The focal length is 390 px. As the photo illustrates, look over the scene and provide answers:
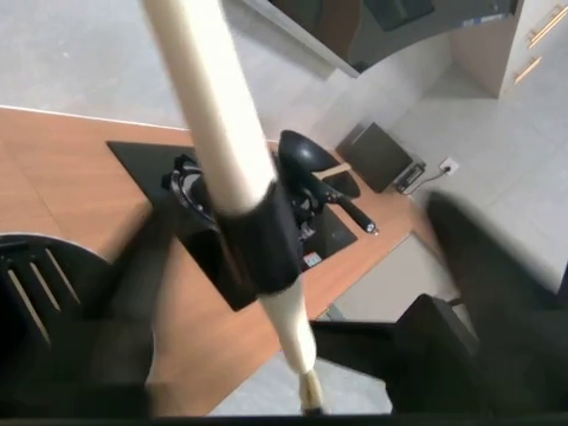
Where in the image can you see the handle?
(211, 130)

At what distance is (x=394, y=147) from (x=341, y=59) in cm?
75.4

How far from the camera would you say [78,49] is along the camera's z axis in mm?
603

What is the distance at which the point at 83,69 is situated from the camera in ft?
2.080

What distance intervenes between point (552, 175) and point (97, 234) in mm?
1952

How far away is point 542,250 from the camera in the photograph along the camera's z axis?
5.921 feet

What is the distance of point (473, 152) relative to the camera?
1910 millimetres

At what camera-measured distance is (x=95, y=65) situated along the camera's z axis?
0.643 metres

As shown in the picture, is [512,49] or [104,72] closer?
[104,72]

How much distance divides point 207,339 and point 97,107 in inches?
18.70

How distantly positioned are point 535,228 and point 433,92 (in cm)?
80.9

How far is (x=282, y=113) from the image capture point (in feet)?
3.788

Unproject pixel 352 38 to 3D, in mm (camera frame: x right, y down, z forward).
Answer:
(153, -396, 886)

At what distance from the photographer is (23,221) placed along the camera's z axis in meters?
0.464

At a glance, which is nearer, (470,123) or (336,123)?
(336,123)

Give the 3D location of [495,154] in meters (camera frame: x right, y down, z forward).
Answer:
(1.009, -0.280, 1.873)

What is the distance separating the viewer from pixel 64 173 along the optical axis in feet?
1.847

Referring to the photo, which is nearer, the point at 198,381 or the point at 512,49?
the point at 198,381
